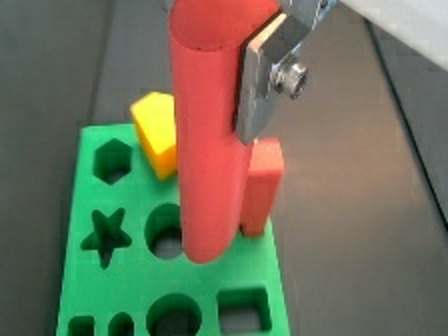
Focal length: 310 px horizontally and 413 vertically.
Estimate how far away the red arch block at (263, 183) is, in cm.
31.3
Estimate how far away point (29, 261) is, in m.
0.35
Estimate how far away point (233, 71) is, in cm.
12.6
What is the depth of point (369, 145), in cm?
47.1
